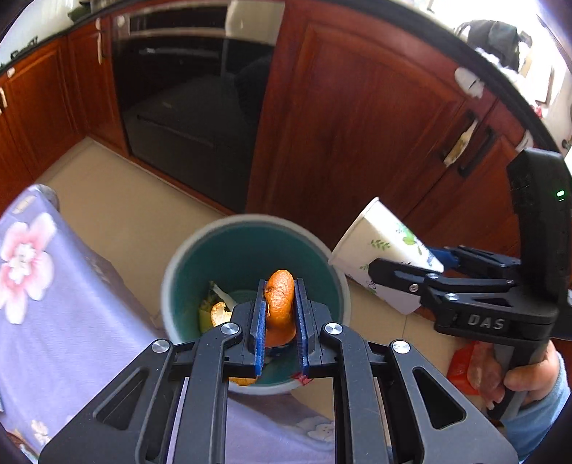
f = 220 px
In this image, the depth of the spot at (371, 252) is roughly 15 centimeters.
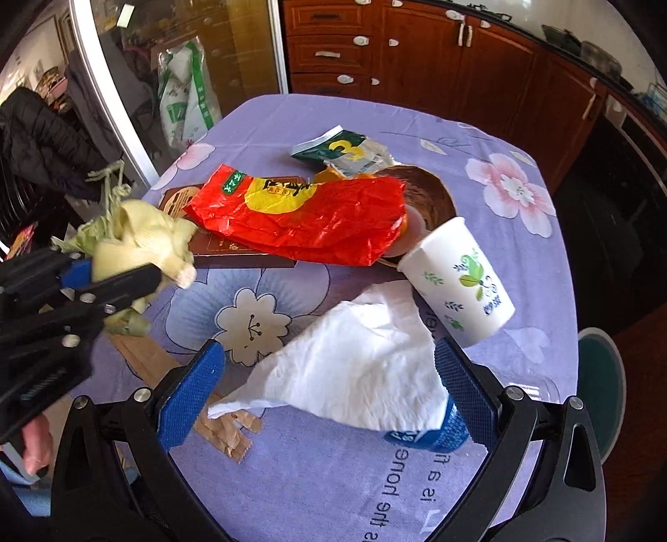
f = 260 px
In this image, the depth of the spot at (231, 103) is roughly 86 centimeters.
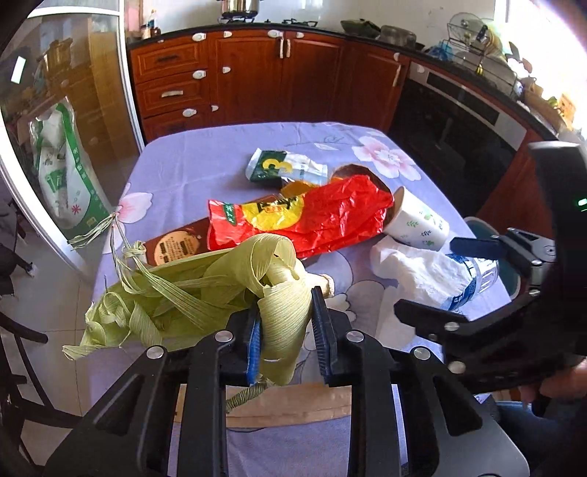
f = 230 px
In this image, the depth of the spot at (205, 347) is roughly 7 centimeters.
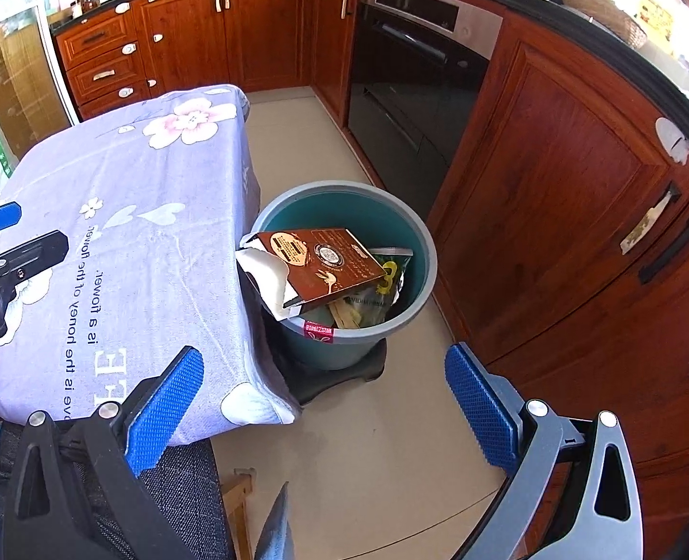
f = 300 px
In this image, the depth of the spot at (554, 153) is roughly 31 centimeters.
